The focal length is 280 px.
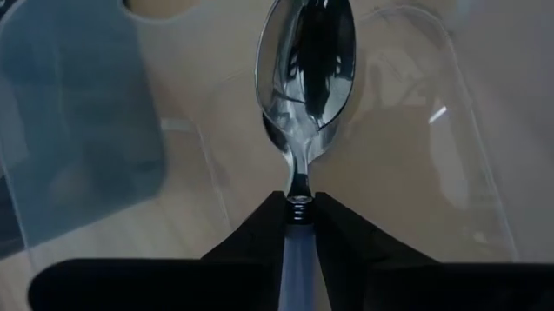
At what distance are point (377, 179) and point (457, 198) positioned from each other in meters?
0.030

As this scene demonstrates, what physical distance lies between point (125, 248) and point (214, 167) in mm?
88

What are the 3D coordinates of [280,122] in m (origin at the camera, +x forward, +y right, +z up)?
(0.098, 0.001, 0.012)

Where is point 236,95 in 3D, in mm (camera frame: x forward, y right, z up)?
(142, -20, 30)

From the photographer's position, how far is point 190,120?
153mm

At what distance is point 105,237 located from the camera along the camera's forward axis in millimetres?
185

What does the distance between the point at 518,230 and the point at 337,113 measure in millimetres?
81

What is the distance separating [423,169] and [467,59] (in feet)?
0.146

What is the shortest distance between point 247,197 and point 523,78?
122mm

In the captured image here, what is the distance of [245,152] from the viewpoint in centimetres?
14.2

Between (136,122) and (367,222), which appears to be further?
(136,122)

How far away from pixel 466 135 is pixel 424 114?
17 millimetres

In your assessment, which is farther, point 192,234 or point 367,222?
point 192,234

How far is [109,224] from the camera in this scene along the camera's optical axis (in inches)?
7.22

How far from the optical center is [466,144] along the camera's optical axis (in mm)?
107

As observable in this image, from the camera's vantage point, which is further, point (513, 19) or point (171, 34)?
point (171, 34)

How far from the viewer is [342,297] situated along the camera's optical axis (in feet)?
0.244

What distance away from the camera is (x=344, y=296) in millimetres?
73

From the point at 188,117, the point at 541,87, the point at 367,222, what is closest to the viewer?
the point at 367,222

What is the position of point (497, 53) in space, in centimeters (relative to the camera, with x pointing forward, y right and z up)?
(10.1, 8.1, 3.7)

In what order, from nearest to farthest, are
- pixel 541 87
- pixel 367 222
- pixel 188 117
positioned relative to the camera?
1. pixel 367 222
2. pixel 541 87
3. pixel 188 117

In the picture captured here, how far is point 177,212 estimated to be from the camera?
0.161m

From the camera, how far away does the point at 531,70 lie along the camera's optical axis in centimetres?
9.8
